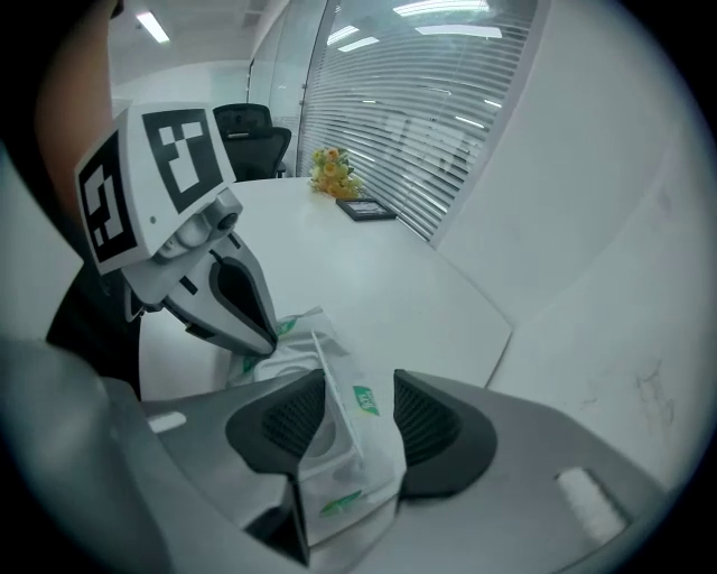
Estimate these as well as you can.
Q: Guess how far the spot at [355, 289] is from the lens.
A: about 278 millimeters
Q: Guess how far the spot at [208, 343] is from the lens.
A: about 158 millimeters
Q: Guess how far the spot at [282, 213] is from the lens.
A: about 396 millimeters
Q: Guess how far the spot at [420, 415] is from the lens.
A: about 74 millimeters
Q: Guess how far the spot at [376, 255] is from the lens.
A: about 362 millimeters
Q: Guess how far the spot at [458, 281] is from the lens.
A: about 376 millimeters
